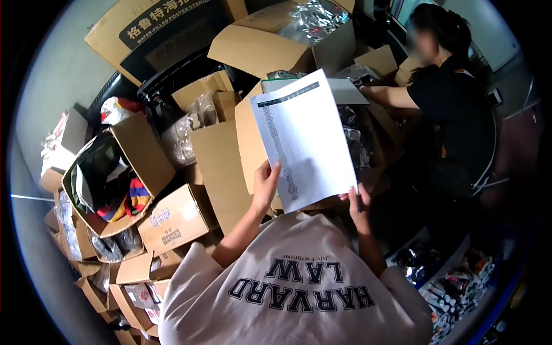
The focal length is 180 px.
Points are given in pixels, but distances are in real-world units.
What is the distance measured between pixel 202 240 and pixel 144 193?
373mm

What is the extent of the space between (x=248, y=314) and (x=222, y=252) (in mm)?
196

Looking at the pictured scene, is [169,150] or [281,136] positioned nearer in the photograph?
[281,136]

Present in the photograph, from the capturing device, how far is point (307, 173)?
430 millimetres

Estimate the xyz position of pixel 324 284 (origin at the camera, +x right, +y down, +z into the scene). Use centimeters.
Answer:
(6.3, 16.3, 22.1)

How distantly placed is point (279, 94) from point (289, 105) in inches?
1.56

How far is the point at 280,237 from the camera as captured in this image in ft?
1.167

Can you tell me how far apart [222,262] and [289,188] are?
0.224 metres

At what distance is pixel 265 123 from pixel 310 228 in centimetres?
27.6

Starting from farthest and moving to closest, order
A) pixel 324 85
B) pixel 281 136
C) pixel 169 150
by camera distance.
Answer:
pixel 169 150
pixel 281 136
pixel 324 85

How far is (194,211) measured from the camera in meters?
0.636

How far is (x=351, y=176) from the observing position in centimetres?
38.9

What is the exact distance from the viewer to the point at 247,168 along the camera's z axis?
55.3 cm

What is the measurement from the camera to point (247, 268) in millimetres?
247

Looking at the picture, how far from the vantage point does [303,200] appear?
0.418 metres

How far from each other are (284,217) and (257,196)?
89 millimetres

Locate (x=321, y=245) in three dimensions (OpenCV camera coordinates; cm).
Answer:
(8.2, 14.5, 33.9)

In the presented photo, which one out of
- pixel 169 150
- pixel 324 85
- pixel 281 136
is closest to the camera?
pixel 324 85

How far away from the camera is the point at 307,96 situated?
378 millimetres

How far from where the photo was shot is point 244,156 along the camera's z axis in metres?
0.558

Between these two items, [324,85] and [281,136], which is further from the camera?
[281,136]

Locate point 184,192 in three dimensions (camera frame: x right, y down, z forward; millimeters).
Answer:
(-403, 73, 650)
